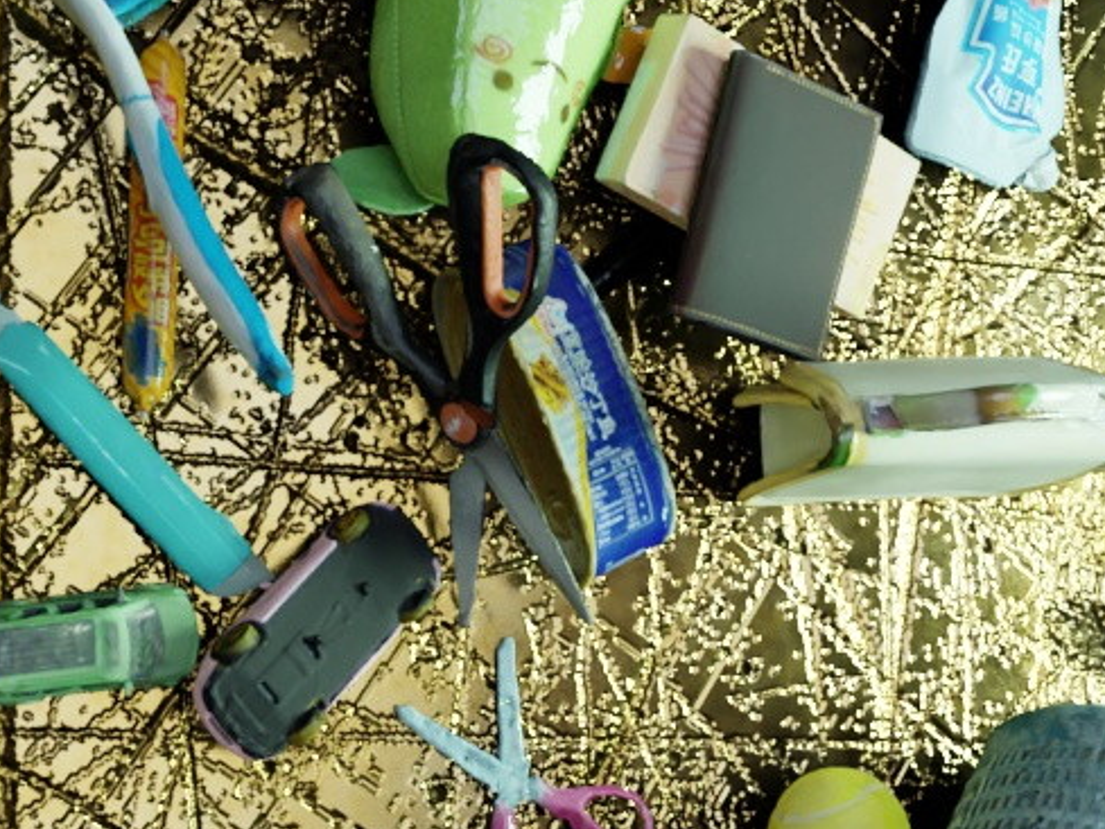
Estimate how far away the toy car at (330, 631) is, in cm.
85.7
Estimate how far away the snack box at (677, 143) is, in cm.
95.5
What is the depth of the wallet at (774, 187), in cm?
93.2
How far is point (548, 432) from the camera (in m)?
0.870
